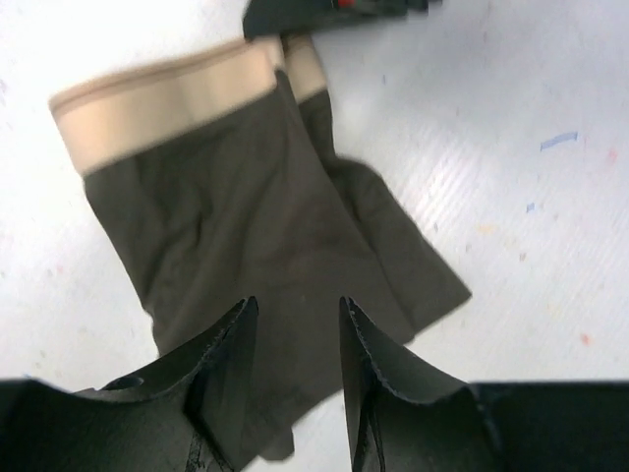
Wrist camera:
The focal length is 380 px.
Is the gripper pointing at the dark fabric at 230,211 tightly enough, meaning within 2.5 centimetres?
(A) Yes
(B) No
(B) No
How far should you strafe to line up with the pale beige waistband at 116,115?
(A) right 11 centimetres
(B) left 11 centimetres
(B) left 11 centimetres
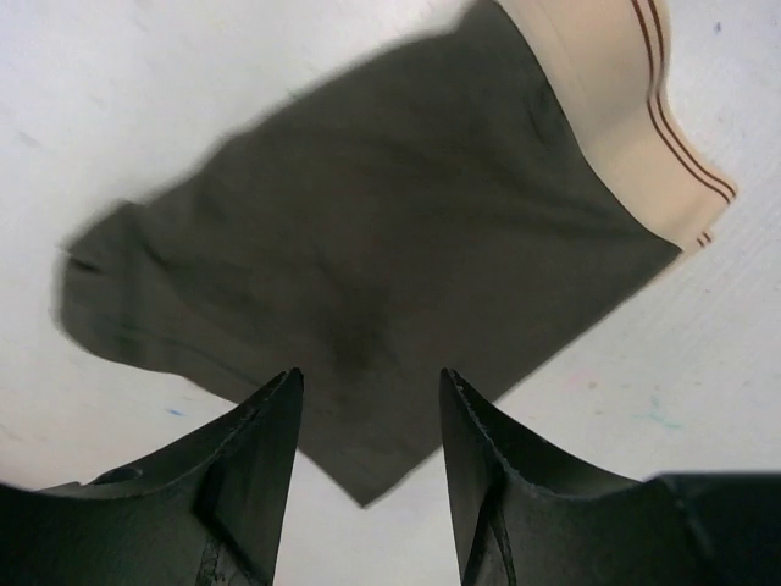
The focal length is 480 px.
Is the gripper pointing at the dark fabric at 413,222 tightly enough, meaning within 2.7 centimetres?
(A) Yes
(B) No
(A) Yes
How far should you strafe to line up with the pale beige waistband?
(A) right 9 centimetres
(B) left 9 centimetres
(A) right 9 centimetres
